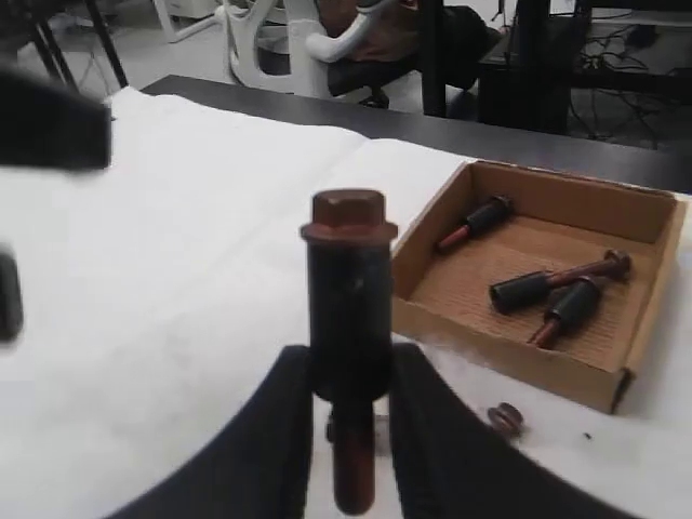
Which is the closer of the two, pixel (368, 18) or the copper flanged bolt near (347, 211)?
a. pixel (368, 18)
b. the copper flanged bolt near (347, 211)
b
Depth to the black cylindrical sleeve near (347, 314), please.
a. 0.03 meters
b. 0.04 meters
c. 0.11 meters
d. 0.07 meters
c
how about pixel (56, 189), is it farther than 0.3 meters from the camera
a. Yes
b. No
a
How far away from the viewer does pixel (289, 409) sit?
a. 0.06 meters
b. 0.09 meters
b
